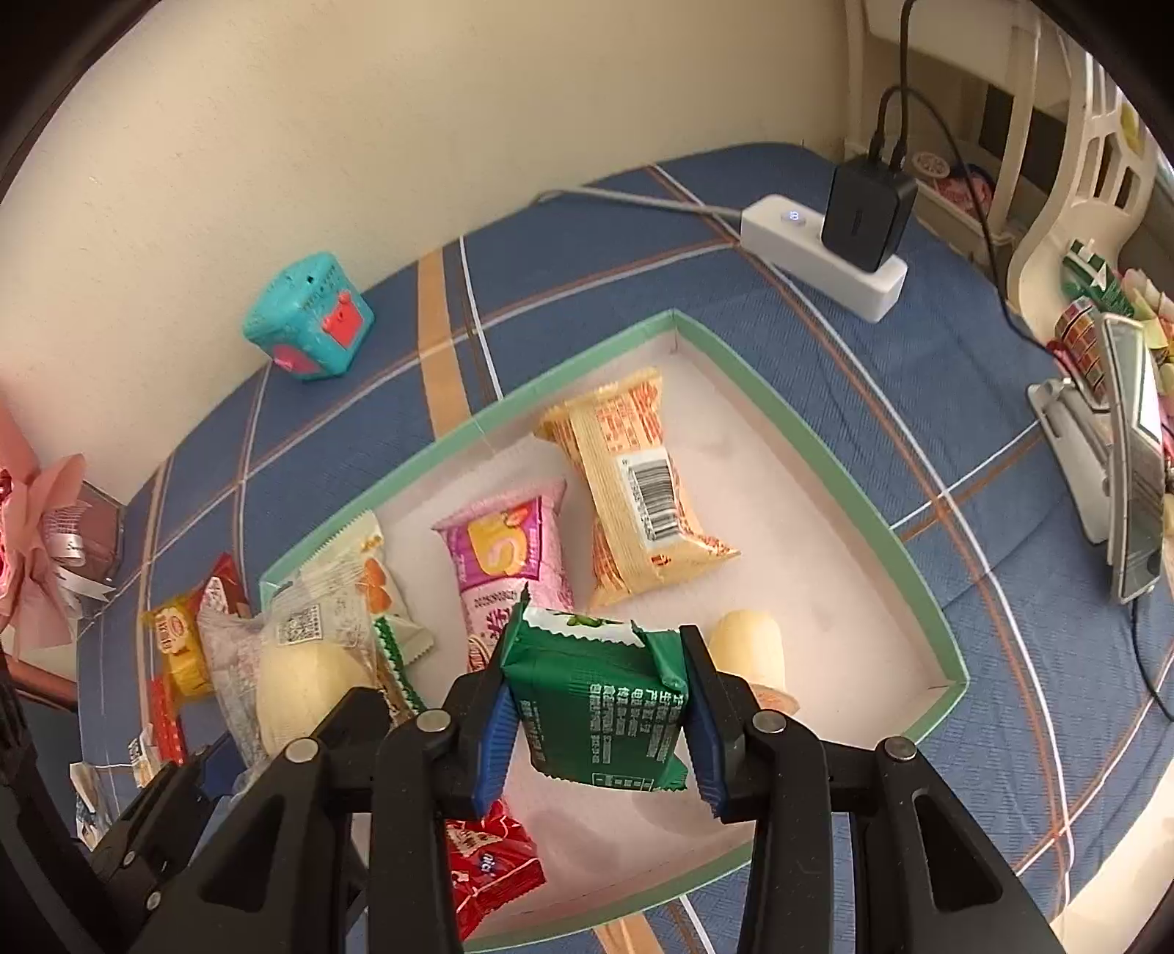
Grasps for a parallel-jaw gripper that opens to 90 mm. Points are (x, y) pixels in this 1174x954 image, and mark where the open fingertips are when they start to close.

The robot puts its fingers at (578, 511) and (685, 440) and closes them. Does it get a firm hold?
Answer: Yes

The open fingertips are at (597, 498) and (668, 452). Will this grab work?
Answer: No

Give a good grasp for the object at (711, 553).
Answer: [[569, 513], [695, 466]]

